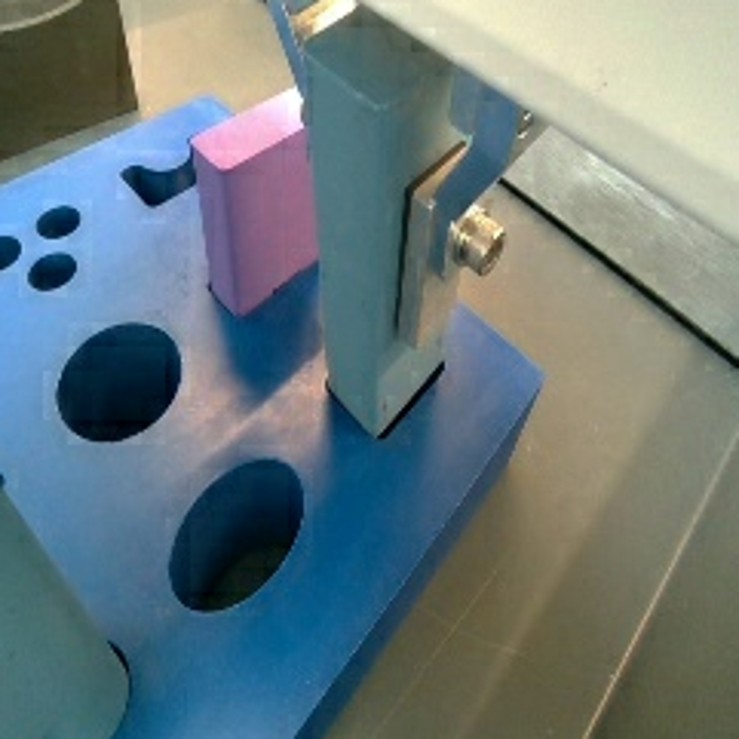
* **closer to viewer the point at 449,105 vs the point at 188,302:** the point at 449,105
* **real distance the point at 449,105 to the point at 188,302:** 0.126 m
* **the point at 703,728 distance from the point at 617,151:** 0.180 m
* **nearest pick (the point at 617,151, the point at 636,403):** the point at 617,151
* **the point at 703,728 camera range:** 0.173 m
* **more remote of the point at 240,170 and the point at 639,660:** the point at 639,660
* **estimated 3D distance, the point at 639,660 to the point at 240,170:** 0.201 m
